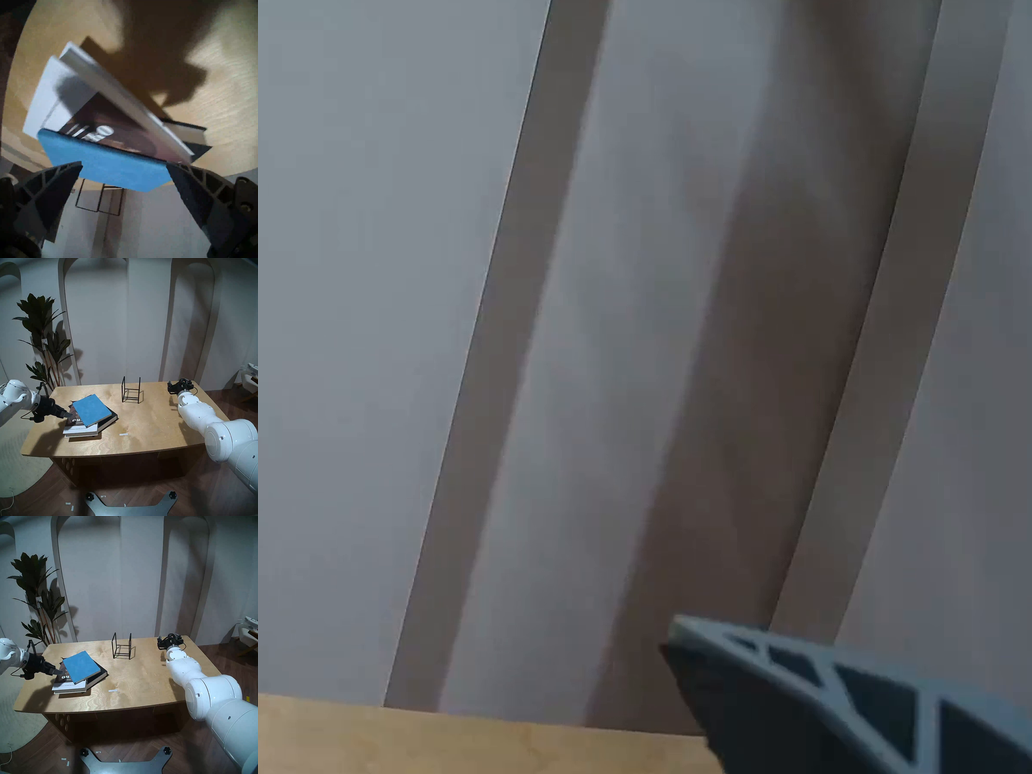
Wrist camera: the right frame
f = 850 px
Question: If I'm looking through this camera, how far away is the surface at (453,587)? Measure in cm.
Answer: It's roughly 148.0 cm from the lens.

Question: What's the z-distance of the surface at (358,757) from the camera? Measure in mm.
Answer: Approximately 325 mm.

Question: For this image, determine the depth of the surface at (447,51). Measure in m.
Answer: 1.093 m or so.

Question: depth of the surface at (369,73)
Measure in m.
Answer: Maybe 1.054 m.

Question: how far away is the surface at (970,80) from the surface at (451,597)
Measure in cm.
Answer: Somewhere around 128.9 cm.

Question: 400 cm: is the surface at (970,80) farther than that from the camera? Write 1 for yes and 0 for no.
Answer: 0

